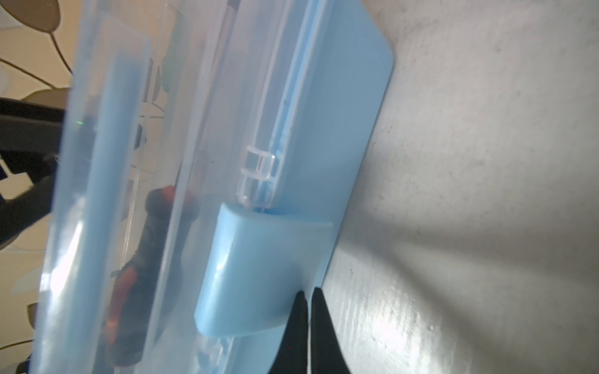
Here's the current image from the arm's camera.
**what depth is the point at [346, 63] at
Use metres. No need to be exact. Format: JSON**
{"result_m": 0.10}

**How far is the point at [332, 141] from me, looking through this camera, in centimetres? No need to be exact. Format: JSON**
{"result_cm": 11}

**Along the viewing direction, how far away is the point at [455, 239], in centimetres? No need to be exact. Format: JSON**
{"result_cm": 10}

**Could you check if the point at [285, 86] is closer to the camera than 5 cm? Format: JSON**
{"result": false}

